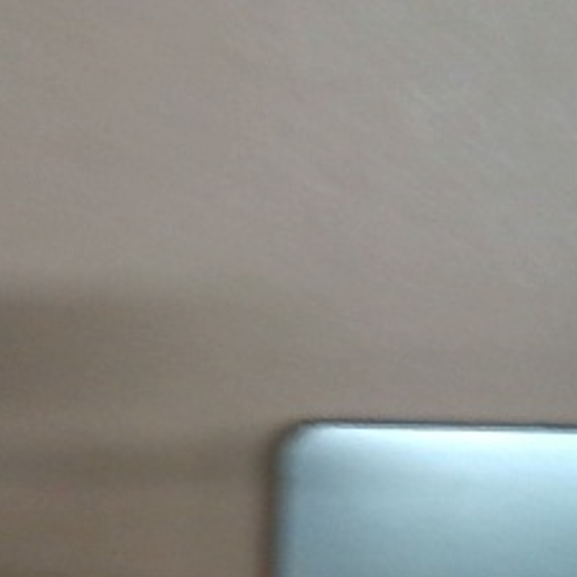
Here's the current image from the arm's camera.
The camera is 24.5 cm above the table.
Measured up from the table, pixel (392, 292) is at 0.0 cm.
